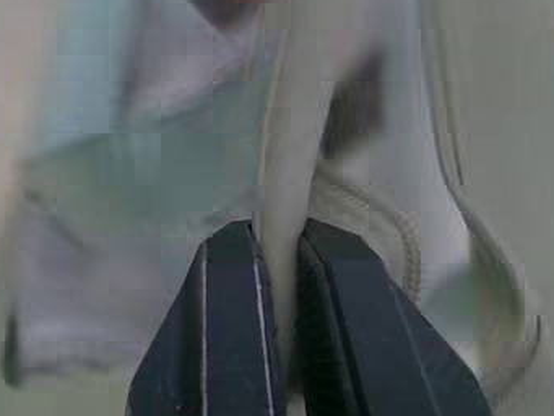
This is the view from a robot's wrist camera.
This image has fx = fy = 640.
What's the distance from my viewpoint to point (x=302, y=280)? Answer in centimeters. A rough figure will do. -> Maybe 8cm.
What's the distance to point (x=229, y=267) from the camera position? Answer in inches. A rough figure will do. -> About 3in.
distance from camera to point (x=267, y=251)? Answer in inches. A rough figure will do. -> The depth is 3in.
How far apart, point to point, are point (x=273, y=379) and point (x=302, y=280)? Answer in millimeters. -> approx 19mm
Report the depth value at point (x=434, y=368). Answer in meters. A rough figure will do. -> Depth: 0.07m.
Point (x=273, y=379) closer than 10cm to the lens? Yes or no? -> yes
